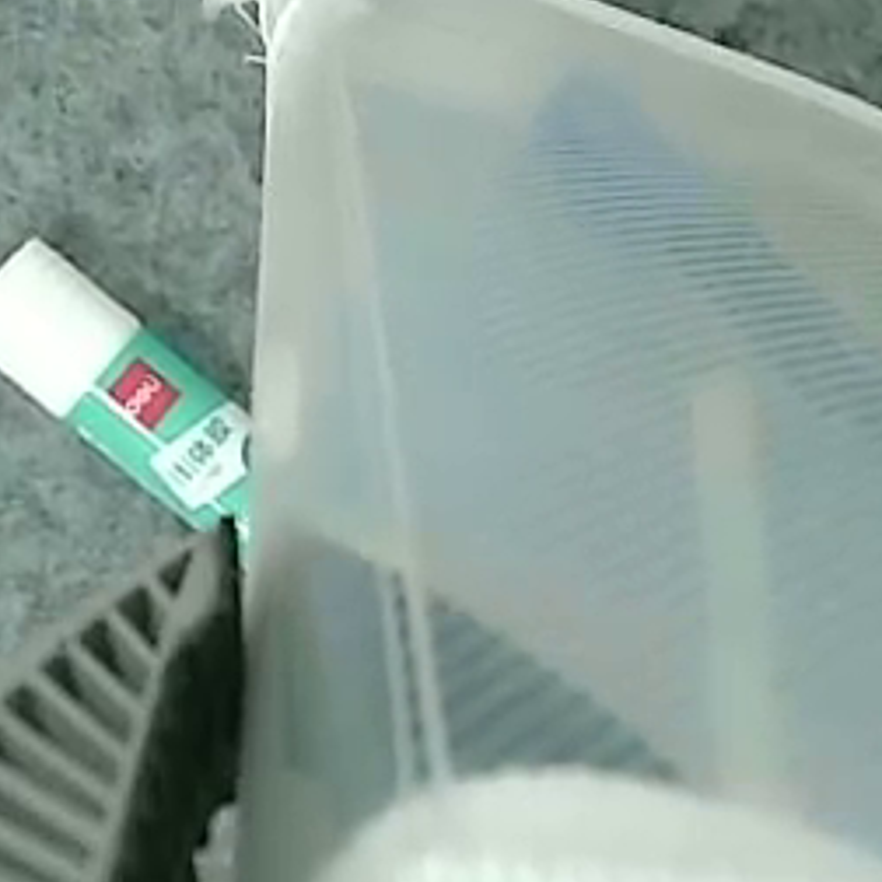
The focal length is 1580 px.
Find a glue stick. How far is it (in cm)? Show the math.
Position in the image: (40, 320)
Endpoints: (88, 440), (165, 345)
Size in the image = √((165 − 88)² + (440 − 345)²) = 122 px
True size ≈ 1.9 cm
Depth = focal length × true size / size in the image = 1580 × 1.9 / 122 = 24.6 cm
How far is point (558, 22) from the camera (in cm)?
25.6
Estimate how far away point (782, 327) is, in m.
0.229
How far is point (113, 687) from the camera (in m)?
0.113
